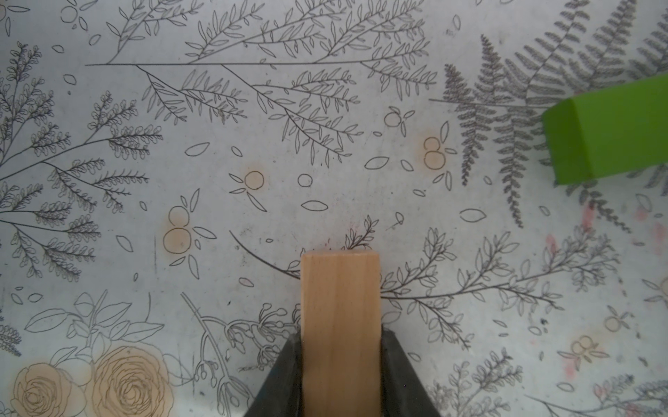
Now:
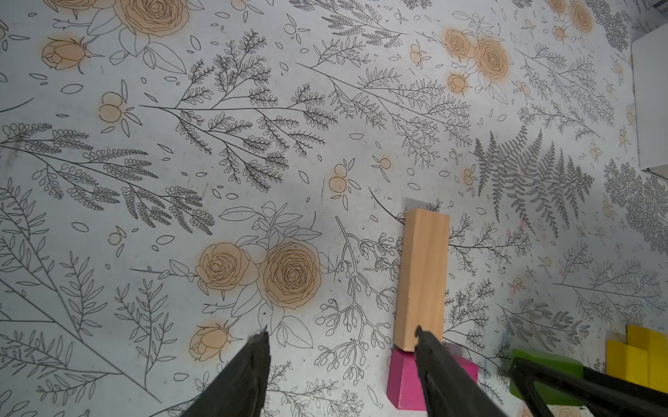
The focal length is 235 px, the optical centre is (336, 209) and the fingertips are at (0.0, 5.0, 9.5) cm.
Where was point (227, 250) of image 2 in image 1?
[42, 372]
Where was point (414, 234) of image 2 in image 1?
[301, 302]
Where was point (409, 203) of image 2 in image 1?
[309, 239]
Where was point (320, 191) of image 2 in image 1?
[151, 259]
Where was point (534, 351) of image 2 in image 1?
out of view
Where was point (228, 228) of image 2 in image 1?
[38, 343]
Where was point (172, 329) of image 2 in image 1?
out of view
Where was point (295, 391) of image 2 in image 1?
out of view
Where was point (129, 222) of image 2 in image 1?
out of view
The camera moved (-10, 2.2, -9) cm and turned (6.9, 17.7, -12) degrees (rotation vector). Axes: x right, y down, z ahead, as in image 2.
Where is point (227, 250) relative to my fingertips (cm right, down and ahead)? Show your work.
In image 1: (42, 372)
Lens distortion: small
Without the rotation = (42, 372) rotated by (-6.9, -17.7, 12) degrees = (-449, 444)
Shift in x = -449 - 227 = -676 px
Pixels from centre = -449 - 336 = -785 px
Depth = (focal length * move right - pixels from centre * move ahead) / shift = (235 * (-10) - (-785) * (-9)) / (-676) = (-2350 - 7065) / (-676) = -9415 / (-676) = 13.9 cm
Right of the camera: about -6.5 cm
Down from the camera: about 2.2 cm
Offset = (right, down, depth) - fingertips = (-6.5, 2.2, 13.9) - (0.0, 5.0, 9.5) = (-6.5, -2.8, 4.4) cm
Would closing now pinch that exact spot? no
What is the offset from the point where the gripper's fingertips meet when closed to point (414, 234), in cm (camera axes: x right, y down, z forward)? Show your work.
In image 1: (301, 302)
Lens distortion: small
Without the rotation = (301, 302) rotated by (-6.9, -17.7, 12) degrees = (190, 331)
Shift in x = 190 - 414 = -224 px
Pixels from centre = 190 - 336 = -146 px
Depth = (focal length * move right - pixels from centre * move ahead) / shift = (235 * (-10) - (-146) * (-9)) / (-224) = (-2350 - 1314) / (-224) = -3664 / (-224) = 16.4 cm
Right of the camera = (x - centre x) * depth / focal length = (414 - 336) * 16.4 / 235 = 5.4 cm
Down from the camera = (y - centre y) * depth / focal length = (234 - 209) * 16.4 / 235 = 1.7 cm
Offset = (right, down, depth) - fingertips = (5.4, 1.7, 16.4) - (0.0, 5.0, 9.5) = (5.4, -3.3, 6.9) cm
Would closing now pinch that exact spot? no
